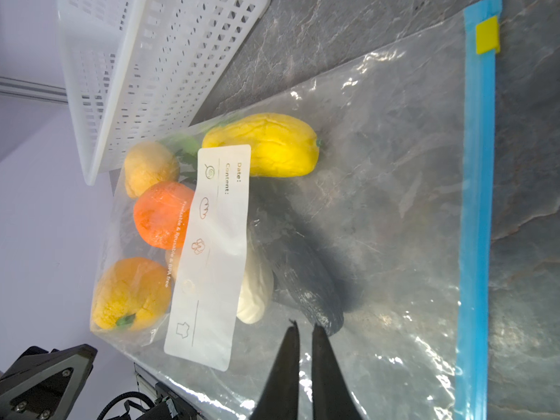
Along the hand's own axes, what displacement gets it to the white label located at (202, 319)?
left 0.068 m, then down 0.051 m, then forward 0.051 m
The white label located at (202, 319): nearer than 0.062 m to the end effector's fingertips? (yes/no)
no
